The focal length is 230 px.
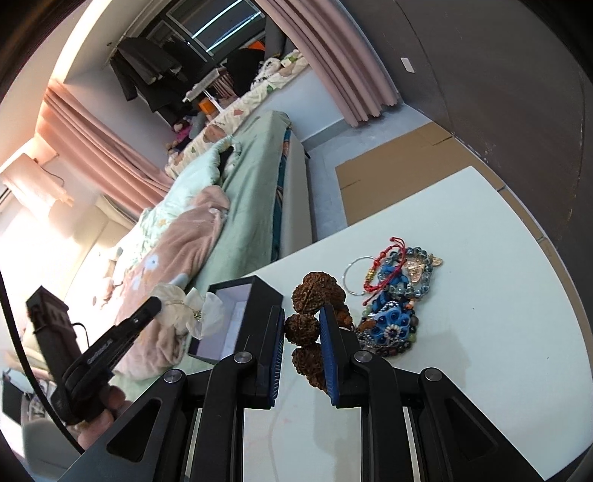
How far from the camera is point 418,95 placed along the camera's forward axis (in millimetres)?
1011

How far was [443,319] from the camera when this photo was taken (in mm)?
174

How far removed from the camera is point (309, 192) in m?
1.347

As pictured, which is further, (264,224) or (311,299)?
(264,224)

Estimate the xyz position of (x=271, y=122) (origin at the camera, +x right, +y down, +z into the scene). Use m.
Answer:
(-0.143, -0.664, 1.180)

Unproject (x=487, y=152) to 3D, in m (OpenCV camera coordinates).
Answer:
(0.750, -0.364, 0.637)

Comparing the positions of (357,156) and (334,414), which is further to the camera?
(357,156)

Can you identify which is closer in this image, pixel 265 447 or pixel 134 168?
pixel 265 447

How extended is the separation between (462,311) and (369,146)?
132.3 cm

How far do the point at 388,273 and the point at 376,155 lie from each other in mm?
1133

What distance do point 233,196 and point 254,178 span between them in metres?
0.092

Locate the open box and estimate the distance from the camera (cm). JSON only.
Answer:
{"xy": [239, 297], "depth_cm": 34.8}

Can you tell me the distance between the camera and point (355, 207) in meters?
1.033

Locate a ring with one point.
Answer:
[353, 276]

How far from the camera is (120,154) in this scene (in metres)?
1.536

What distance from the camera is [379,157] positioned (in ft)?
3.794

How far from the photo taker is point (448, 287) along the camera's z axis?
7.39 inches

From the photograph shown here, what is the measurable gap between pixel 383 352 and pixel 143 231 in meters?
1.431

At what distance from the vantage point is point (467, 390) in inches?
4.74
